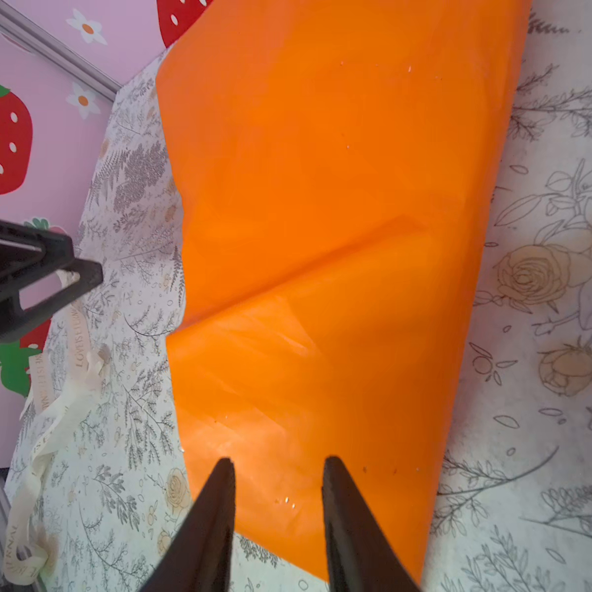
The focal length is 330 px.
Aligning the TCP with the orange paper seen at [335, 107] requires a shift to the right.
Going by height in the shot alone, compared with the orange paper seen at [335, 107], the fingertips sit lower.
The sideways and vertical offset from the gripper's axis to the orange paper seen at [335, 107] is 3.4 centimetres to the right and 8.8 centimetres up.
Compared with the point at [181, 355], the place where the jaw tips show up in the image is lower.
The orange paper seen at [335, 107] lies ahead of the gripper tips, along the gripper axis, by 14.4 centimetres.
